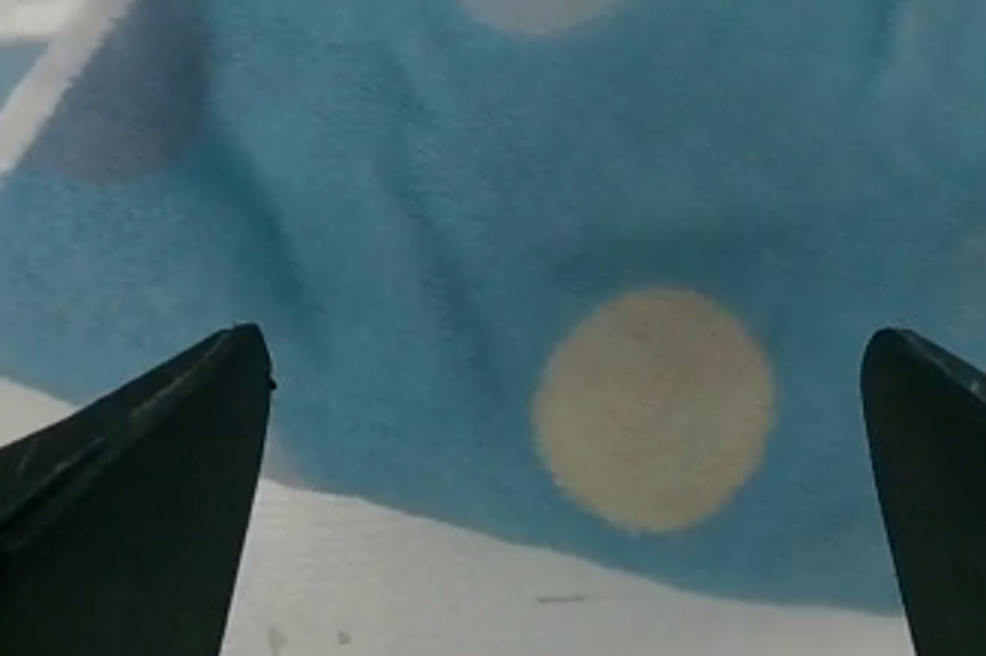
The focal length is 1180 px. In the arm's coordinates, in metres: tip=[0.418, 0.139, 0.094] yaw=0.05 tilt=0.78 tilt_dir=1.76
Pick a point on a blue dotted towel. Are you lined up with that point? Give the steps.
Blue dotted towel: pixel (792, 79)
Going straight down, the gripper lands at: (626, 269)
Gap right in the picture: about 0.031 m
Gap up in the picture: about 0.037 m
Picture right, in the arm's axes = (cos(yaw), sin(yaw)) = (cos(0.05), sin(0.05)) = (0.999, 0.050)
Picture up, in the arm's axes = (-sin(yaw), cos(yaw)) = (-0.050, 0.999)
Move = gap right * picture right + gap up * picture up = 0.031 * (0.999, 0.050) + 0.037 * (-0.050, 0.999) = (0.029, 0.039) m
Target = tip + move = (0.418, 0.139) + (0.029, 0.039) = (0.447, 0.178) m
Distance to move = sqrt(0.029^2 + 0.039^2) = 0.049 m
Lined up (within 0.02 m)? 0.049 >= 0.02, so no
